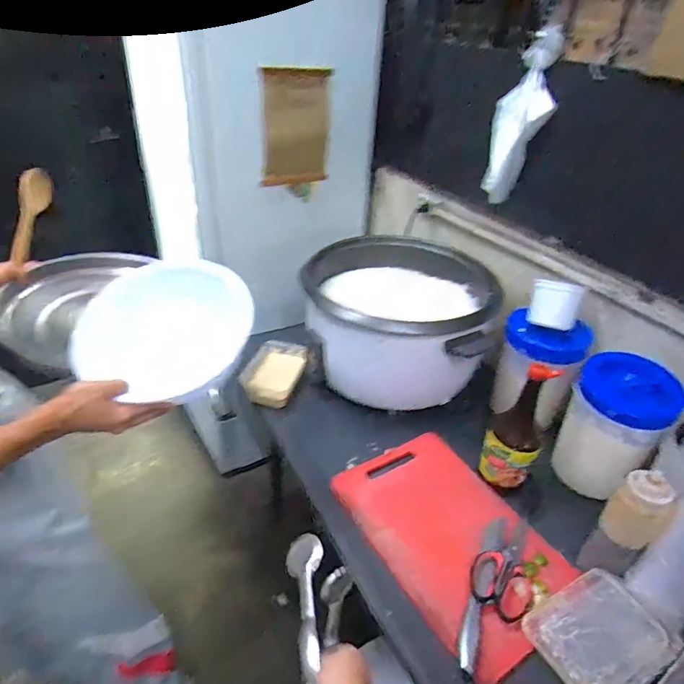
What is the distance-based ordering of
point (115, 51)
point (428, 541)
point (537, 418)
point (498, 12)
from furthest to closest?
point (115, 51) > point (498, 12) > point (537, 418) > point (428, 541)

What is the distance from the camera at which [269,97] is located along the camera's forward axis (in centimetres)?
124.0

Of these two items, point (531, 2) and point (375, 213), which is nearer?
point (531, 2)

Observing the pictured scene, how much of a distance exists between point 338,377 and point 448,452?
0.909 ft

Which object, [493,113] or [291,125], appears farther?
[291,125]

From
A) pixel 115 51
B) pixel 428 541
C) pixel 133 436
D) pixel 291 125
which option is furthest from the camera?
pixel 133 436

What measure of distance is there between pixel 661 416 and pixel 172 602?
1.438 meters

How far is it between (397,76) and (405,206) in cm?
34.7

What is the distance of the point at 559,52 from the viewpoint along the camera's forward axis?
964 millimetres

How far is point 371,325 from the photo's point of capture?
953 millimetres

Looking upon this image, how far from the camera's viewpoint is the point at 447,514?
828 mm

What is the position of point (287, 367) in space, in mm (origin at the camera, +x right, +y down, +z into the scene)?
(-129, 60, 1112)

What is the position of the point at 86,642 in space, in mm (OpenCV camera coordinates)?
(-438, 515, 807)

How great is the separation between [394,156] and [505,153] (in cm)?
41.8

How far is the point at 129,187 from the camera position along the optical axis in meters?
1.683

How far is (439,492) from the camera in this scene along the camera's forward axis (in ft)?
2.831

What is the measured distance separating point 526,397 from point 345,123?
103.8cm

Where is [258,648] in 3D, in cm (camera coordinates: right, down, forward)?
(-25.3, 92.8, 142.7)

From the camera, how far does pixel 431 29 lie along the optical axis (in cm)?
118.1

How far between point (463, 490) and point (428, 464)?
0.080 meters

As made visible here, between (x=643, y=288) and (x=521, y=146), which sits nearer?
(x=643, y=288)

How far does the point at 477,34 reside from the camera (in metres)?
1.086

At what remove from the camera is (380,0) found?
125.1 cm
